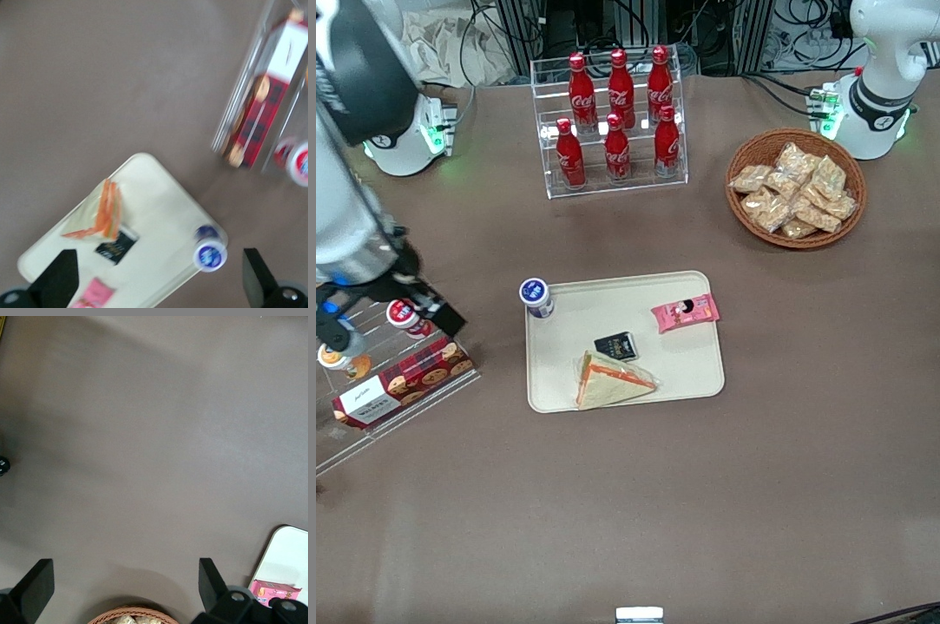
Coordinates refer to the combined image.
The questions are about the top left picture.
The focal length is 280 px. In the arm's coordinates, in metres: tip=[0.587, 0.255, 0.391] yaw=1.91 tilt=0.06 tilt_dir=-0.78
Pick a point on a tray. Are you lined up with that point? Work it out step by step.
Tray: at (159, 198)
Where the gripper would land: (187, 150)
Offset right in the image ≈ -0.058 m
Offset up in the image ≈ -0.095 m
Image right, in the arm's axes = (cos(yaw), sin(yaw)) = (cos(1.91), sin(1.91)) = (-0.333, 0.943)
Image up, in the arm's axes = (-sin(yaw), cos(yaw)) = (-0.943, -0.333)
Move = offset right × image right + offset up × image up = -0.058 × (-0.333, 0.943) + (-0.095) × (-0.943, -0.333) = (0.109, -0.023) m
Goal = tip + move = (0.587, 0.255) + (0.109, -0.023) = (0.696, 0.232) m
Distance to move = √(0.109² + (-0.023)²) = 0.111 m
Lined up (within 0.02 m)? 0.111 ≥ 0.02, so no
